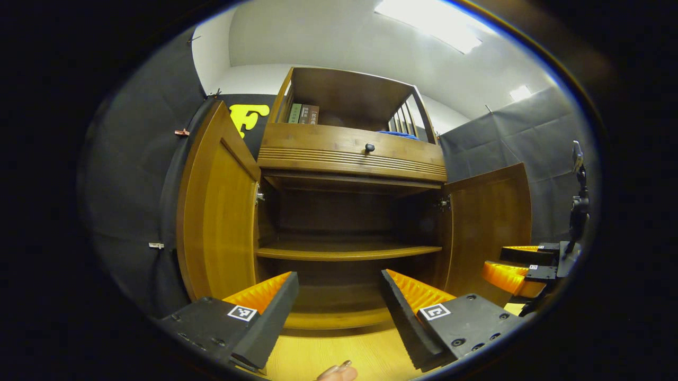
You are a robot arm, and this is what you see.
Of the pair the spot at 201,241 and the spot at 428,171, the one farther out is the spot at 428,171.
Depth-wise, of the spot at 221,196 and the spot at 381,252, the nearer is the spot at 221,196.
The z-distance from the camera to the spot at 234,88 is 92 centimeters.
